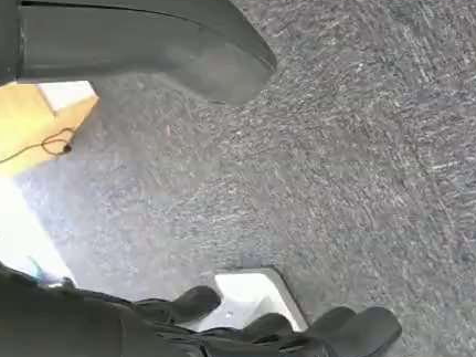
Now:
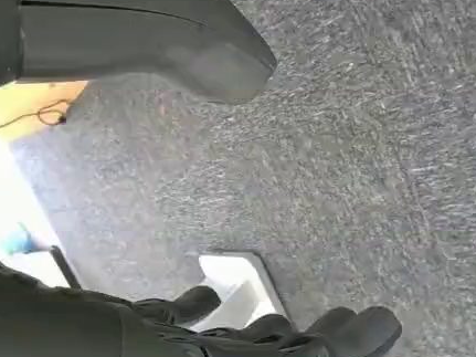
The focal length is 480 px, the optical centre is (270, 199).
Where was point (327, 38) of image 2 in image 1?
[334, 40]
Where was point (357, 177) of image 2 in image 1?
[374, 180]
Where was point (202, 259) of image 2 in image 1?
[218, 278]
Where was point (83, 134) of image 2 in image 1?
[88, 161]
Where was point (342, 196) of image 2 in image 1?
[360, 201]
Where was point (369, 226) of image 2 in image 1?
[390, 229]
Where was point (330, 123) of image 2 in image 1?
[343, 127]
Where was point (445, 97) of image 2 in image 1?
[462, 89]
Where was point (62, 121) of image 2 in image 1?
[67, 150]
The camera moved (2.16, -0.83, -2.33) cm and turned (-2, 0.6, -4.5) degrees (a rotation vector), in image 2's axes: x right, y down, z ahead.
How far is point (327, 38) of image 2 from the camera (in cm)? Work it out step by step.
Match in image 1: (334, 40)
Lens distortion: small
Corrected for the turn = (334, 40) rotated by (2, -0.6, 4.5) degrees = (343, 27)
Parallax in x = 343 - 327 = 16 px
Pixels from centre = 343 - 270 = 73 px
Depth = (focal length * move right - pixels from centre * move ahead) / parallax = (480 * 2.16 - 73 * (-2.33)) / 16 = (1036.8 - (-170.09)) / 16 = 1206.89 / 16 = 75.4 cm
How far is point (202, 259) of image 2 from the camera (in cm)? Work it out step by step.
Match in image 1: (218, 278)
Lens distortion: small
Corrected for the turn = (218, 278) rotated by (2, -0.6, 4.5) degrees = (208, 256)
Parallax in x = 208 - 202 = 6 px, too small to triangulate
Depth by eye ~ 139.8 cm
